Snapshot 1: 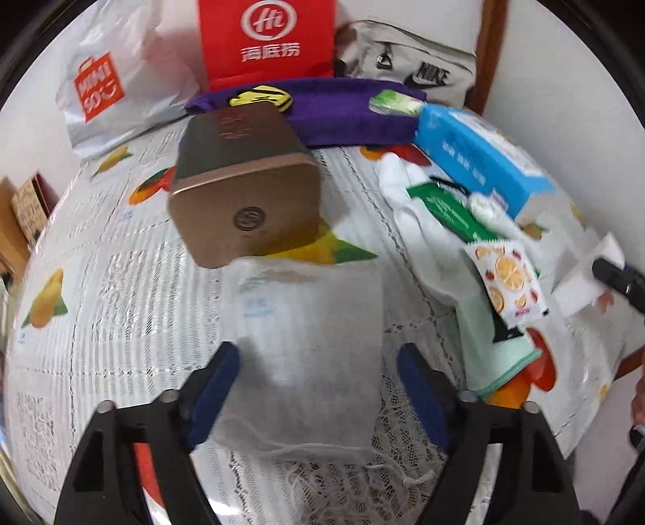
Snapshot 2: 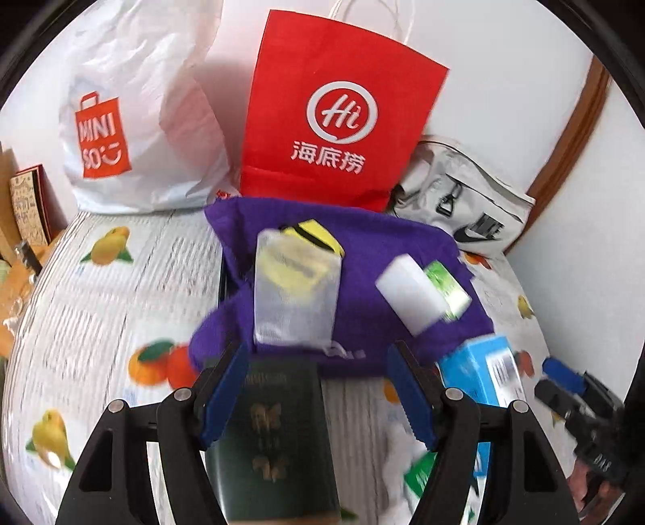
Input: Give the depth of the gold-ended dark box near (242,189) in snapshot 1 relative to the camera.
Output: 11.1 cm
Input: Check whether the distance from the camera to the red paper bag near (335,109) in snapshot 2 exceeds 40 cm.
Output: nope
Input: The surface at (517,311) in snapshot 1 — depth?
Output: 11.8 cm
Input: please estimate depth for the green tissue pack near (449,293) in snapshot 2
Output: 29.1 cm
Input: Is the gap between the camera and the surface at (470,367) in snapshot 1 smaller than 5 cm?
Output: nope
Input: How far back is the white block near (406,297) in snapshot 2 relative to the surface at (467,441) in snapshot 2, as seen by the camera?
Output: 21.2 cm
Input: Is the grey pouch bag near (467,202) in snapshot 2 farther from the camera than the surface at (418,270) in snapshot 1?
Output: yep
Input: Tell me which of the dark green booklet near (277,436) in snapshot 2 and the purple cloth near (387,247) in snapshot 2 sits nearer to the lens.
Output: the dark green booklet
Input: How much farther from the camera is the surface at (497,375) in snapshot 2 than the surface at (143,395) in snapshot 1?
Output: 9.7 cm
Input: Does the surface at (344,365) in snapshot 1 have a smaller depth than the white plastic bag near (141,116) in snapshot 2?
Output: yep
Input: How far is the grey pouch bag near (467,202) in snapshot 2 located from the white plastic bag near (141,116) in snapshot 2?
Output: 46.2 cm
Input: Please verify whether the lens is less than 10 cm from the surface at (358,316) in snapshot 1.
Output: nope
